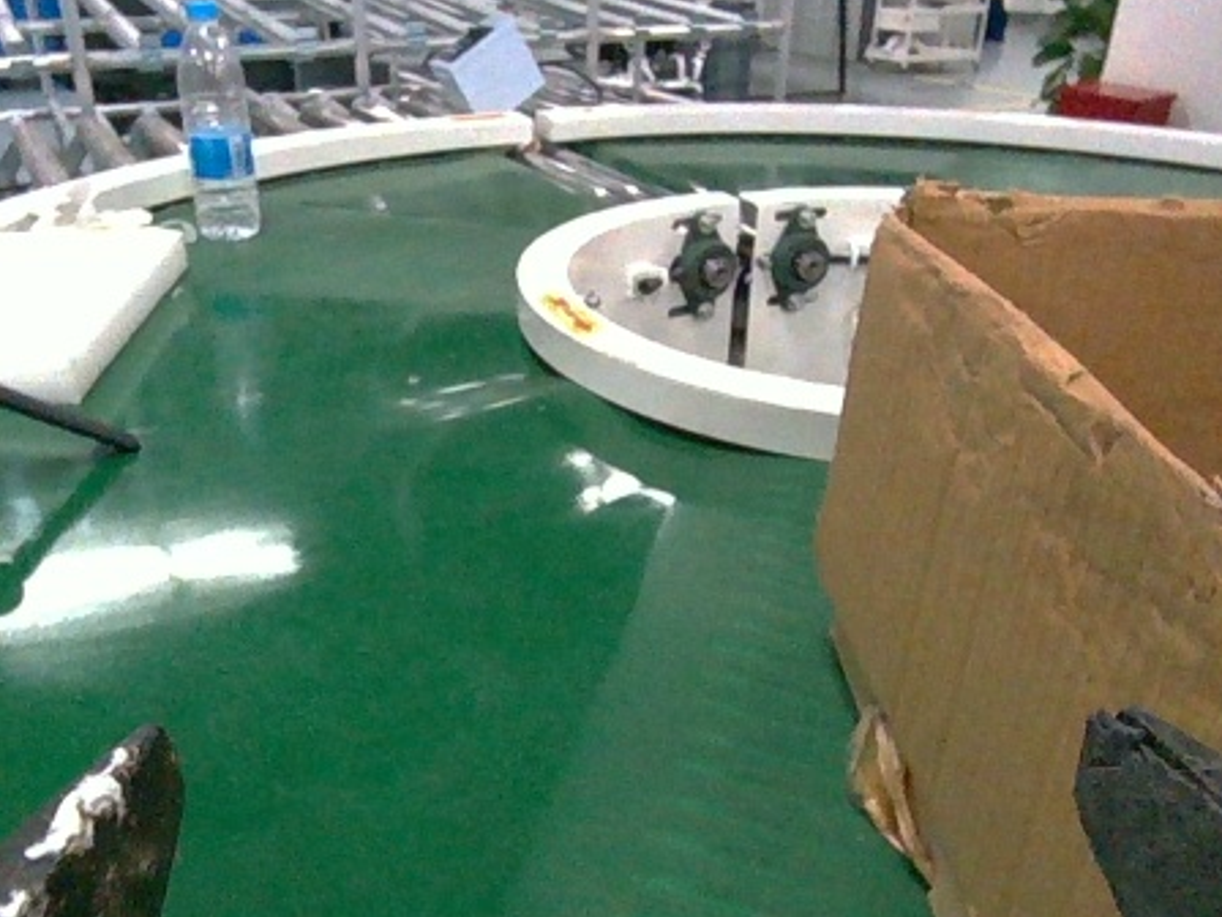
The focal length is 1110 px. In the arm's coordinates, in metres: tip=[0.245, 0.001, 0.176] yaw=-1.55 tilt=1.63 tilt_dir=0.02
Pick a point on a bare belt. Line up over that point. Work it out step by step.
Bare belt: at (410, 702)
Going straight down, the gripper lands: below the image
Error right in the image ≈ -0.064 m
Error up in the image ≈ 0.297 m
Image right, in the arm's axes = (cos(yaw), sin(yaw)) = (cos(-1.55), sin(-1.55)) = (0.021, -1.000)
Image up, in the arm's axes = (-sin(yaw), cos(yaw)) = (1.000, 0.021)
Move = error right · image right + error up · image up = -0.064 · (0.021, -1.000) + 0.297 · (1.000, 0.021) = (0.296, 0.070) m
New position = tip + move = (0.245, 0.001) + (0.296, 0.070) = (0.541, 0.071) m
Distance to move = √(0.296² + 0.070²) = 0.304 m
Lined up already (within 0.02 m)? 0.304 ≥ 0.02, so no
